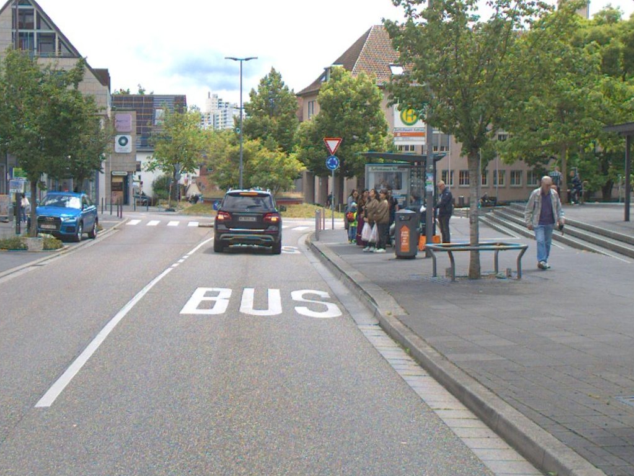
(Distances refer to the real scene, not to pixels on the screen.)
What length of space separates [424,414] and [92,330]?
545cm

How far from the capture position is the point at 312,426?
6.96 metres

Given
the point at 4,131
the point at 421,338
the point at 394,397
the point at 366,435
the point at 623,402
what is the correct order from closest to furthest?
the point at 366,435 < the point at 623,402 < the point at 394,397 < the point at 421,338 < the point at 4,131

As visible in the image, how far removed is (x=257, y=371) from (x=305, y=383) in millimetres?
666

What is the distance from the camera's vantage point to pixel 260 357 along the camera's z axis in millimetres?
9982

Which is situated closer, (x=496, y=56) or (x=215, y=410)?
(x=215, y=410)

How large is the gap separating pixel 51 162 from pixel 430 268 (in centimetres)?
1343

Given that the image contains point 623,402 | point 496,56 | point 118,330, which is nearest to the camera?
point 623,402

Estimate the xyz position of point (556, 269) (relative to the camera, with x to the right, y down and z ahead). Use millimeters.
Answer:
(4472, 553, 19254)

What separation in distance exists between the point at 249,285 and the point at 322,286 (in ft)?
4.44

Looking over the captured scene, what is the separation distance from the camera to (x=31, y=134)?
89.7ft

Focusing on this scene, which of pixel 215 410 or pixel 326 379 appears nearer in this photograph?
pixel 215 410

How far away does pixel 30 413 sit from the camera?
727cm

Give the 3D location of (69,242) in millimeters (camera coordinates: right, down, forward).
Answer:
(-8594, 183, 34161)

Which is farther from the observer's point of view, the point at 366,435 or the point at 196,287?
the point at 196,287

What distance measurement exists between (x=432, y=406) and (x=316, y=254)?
69.8ft

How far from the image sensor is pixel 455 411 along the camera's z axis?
7605 millimetres

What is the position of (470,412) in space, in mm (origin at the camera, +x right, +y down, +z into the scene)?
(1125, 1222, 7577)

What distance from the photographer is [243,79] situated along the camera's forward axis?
53483 mm

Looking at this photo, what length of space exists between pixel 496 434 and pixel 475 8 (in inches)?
460

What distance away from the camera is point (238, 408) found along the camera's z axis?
293 inches

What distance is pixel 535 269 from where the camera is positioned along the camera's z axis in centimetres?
1940

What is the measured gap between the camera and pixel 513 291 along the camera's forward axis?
1532 centimetres
